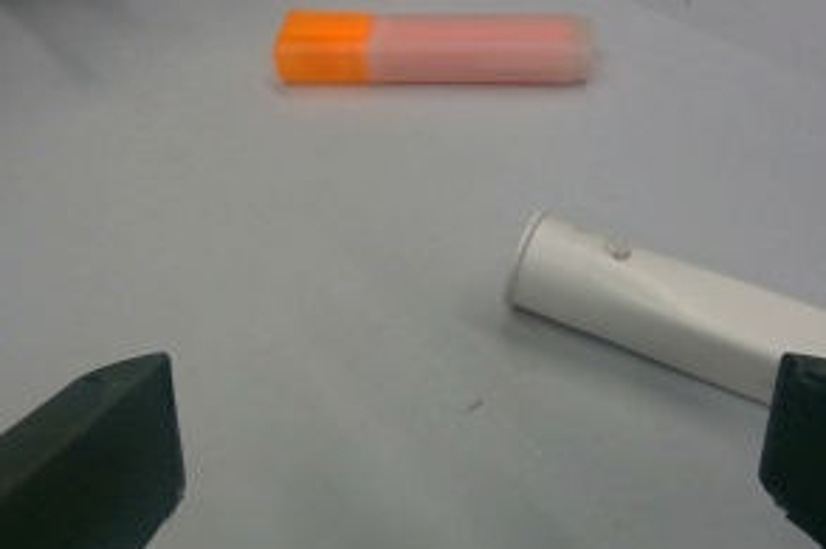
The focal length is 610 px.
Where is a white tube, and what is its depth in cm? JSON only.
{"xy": [697, 313], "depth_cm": 13.8}
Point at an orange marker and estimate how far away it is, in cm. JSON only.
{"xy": [435, 46], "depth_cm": 21.6}
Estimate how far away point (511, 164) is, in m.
0.20
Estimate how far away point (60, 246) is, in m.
0.20
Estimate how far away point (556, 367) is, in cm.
15.8
